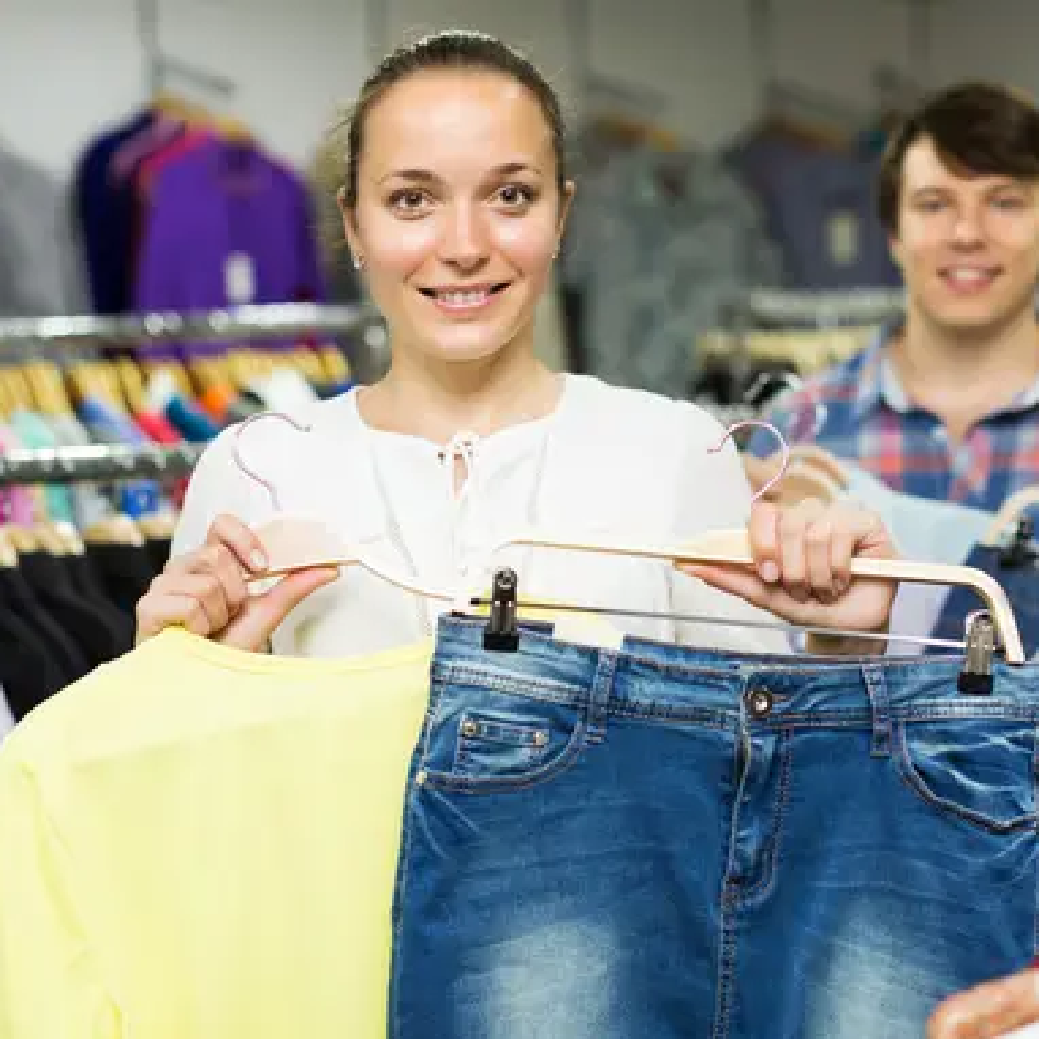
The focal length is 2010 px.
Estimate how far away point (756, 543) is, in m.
1.458
